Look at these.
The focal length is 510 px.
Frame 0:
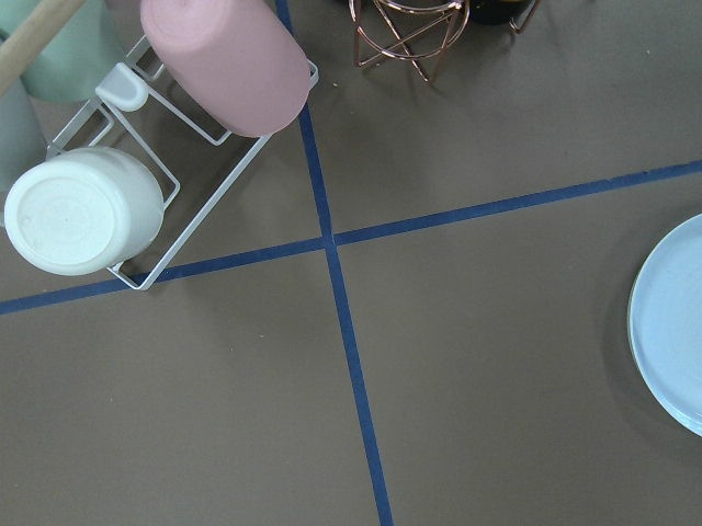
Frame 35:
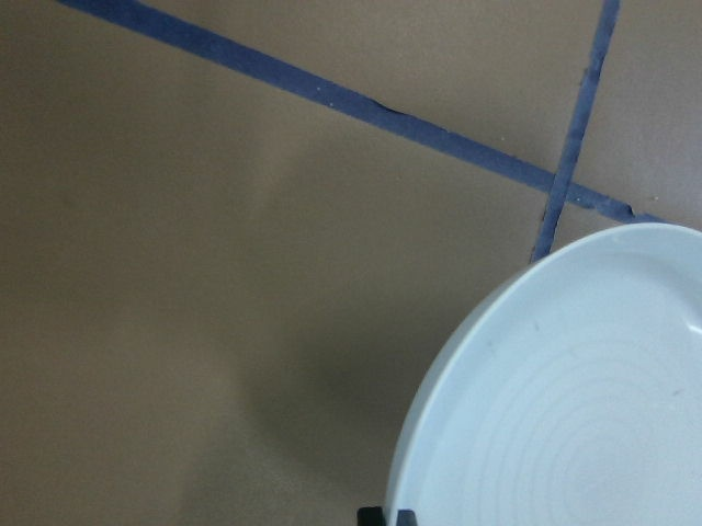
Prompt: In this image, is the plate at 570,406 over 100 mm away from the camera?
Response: yes

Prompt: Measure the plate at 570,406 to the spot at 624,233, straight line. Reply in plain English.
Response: Approximately 64 mm.

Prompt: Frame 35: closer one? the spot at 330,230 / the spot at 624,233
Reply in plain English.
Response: The spot at 624,233 is in front.

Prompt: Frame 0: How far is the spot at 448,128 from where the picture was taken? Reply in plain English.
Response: Maybe 419 mm.

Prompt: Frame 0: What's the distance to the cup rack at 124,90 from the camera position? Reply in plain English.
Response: Maybe 255 mm.

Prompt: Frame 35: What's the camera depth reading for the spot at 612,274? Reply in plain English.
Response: It's 181 mm away.

